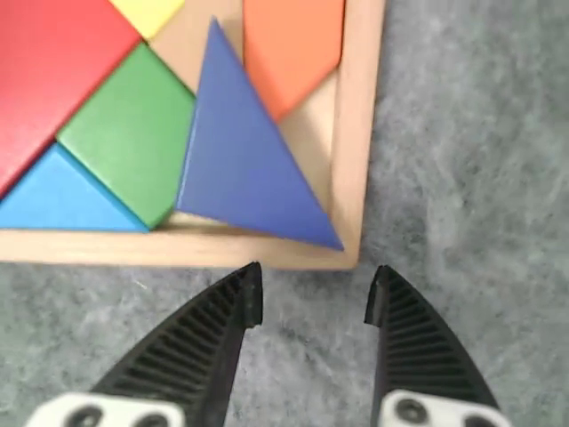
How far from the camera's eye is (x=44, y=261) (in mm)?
126

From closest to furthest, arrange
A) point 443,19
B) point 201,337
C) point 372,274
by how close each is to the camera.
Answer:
point 201,337 → point 443,19 → point 372,274

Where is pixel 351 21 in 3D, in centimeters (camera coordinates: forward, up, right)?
(10.7, 4.9, 1.9)

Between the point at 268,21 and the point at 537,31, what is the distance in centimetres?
8.0

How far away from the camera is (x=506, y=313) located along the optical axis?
0.469ft

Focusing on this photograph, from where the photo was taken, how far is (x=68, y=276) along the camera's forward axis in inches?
5.31

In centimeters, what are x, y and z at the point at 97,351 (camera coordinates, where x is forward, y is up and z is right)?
(14.2, -5.0, -6.4)

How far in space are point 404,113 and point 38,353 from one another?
147 millimetres

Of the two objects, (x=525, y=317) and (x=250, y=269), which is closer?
(x=250, y=269)

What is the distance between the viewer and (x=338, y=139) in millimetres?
116

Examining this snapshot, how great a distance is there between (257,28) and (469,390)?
0.321 feet

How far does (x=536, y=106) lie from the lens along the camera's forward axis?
124 millimetres

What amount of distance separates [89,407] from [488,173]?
125 mm

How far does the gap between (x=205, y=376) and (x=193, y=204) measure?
46 millimetres

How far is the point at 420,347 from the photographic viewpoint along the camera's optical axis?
3.60 inches

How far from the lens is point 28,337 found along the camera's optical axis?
5.52 inches

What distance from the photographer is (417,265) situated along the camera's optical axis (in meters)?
0.137

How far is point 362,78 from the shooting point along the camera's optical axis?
112 mm

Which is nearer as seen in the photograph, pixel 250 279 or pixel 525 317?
pixel 250 279

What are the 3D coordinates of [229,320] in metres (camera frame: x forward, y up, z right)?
(0.101, -0.028, -0.013)

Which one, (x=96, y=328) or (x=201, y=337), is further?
(x=96, y=328)

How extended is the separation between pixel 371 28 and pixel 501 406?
0.472 ft

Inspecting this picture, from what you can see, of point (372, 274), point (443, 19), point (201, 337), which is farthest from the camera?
point (372, 274)
